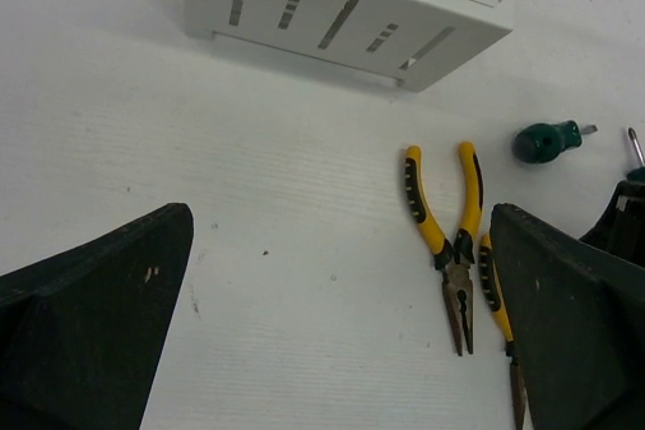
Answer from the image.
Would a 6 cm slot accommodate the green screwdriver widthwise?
yep
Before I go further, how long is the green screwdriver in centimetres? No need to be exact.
It's about 6 cm long.
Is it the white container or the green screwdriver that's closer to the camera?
That's the white container.
